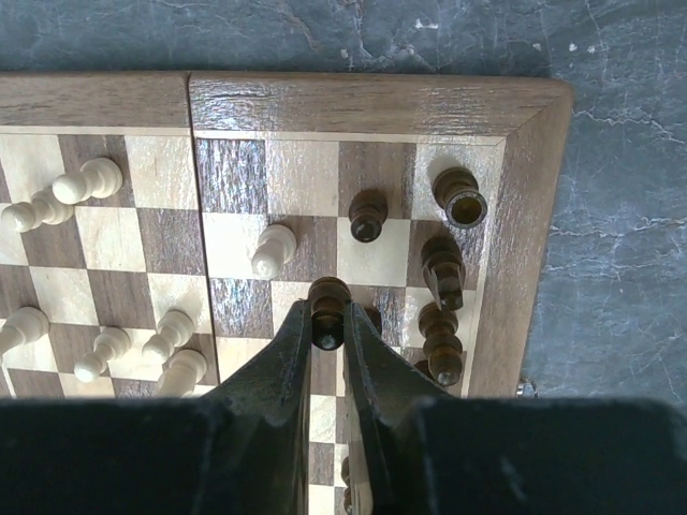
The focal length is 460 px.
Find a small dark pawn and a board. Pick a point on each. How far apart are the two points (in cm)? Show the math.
Small dark pawn: pixel (369, 203), depth ≈ 17.8 cm
Board: pixel (247, 150), depth ≈ 18.5 cm
Gap in the image plane ≈ 5.3 cm
Depth gap = 18.5 − 17.8 = 0.7 cm
Distance = √(gap in the image plane² + depth gap²) = √(5.3² + 0.7²) = 5.3 cm
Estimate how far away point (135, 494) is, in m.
0.030
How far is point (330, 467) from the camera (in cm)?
24.6
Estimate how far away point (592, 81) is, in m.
0.185
